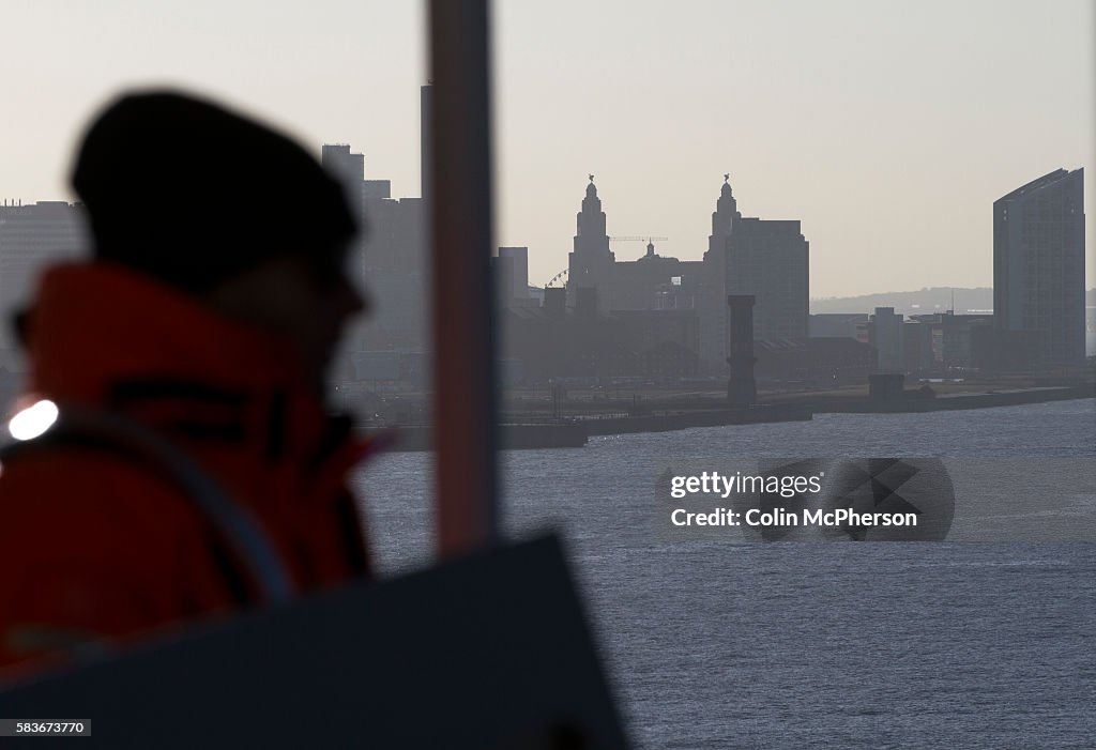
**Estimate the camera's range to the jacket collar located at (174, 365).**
77.6 inches.

